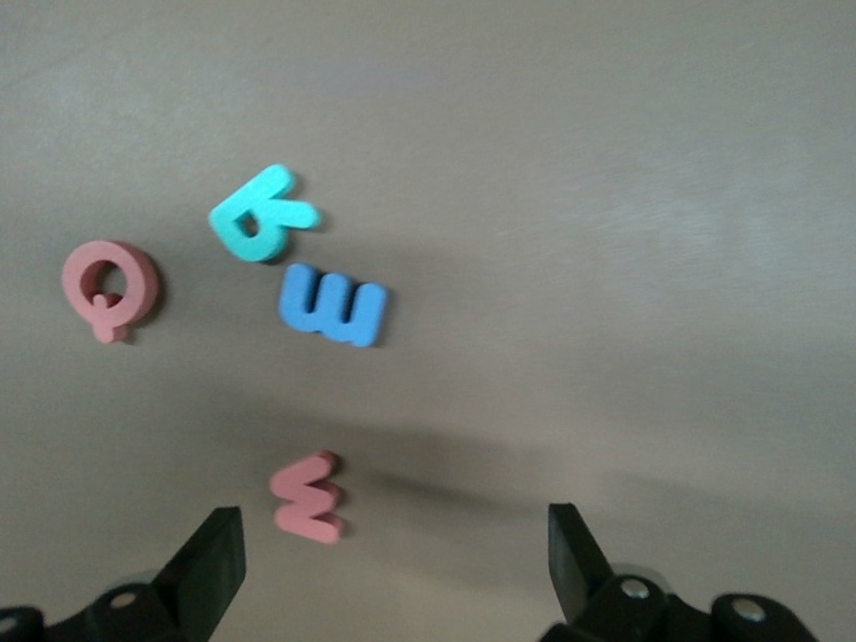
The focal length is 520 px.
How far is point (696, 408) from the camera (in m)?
0.194
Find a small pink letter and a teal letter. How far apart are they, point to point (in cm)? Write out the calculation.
Small pink letter: pixel (309, 499), depth ≈ 20.2 cm
Teal letter: pixel (257, 218), depth ≈ 18.8 cm
Difference in the image plane ≈ 10.8 cm
Depth difference = 20.2 − 18.8 = 1.4 cm
Total distance = √(difference in the image plane² + depth difference²) = √(10.8² + 1.4²) = 10.9 cm
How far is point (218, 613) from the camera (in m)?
0.131
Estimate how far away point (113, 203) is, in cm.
19.9
